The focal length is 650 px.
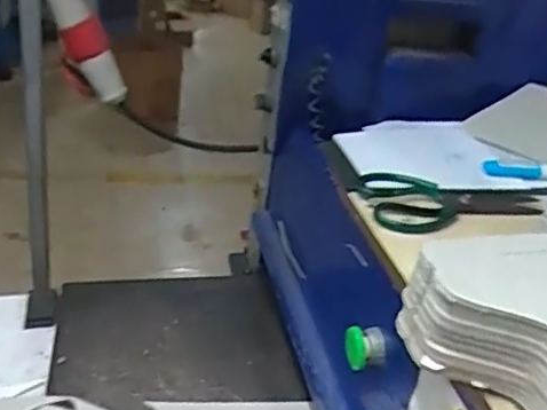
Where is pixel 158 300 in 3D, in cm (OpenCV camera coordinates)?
(-17.9, 14.9, 101.7)

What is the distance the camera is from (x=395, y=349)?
23.95 inches

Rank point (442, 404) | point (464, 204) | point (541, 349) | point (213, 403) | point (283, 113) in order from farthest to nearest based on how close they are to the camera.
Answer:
point (283, 113)
point (213, 403)
point (464, 204)
point (442, 404)
point (541, 349)

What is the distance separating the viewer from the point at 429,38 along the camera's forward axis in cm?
112.8

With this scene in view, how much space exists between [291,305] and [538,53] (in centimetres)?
62.0

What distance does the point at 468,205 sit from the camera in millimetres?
727

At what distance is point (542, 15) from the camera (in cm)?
106.6

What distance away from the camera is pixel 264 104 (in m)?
1.044

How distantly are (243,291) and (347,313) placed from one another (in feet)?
1.231

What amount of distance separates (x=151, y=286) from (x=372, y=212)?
469 mm

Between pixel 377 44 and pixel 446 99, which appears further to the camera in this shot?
pixel 446 99

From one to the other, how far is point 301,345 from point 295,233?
0.569 feet

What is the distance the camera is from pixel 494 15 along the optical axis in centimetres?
104.5

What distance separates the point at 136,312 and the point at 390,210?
0.460 meters

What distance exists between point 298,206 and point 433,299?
18.70 inches

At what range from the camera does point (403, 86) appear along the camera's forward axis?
0.998 m

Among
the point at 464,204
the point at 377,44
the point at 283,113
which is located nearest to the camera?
the point at 464,204

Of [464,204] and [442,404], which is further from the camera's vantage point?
[464,204]

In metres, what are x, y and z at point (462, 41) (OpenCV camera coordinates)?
(0.346, -0.298, 1.201)

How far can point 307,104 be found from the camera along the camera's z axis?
98.6cm

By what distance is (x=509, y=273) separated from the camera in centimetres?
46.9

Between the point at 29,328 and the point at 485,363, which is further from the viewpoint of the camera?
the point at 29,328

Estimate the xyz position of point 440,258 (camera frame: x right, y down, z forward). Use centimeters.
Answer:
(11.8, 3.8, 47.0)
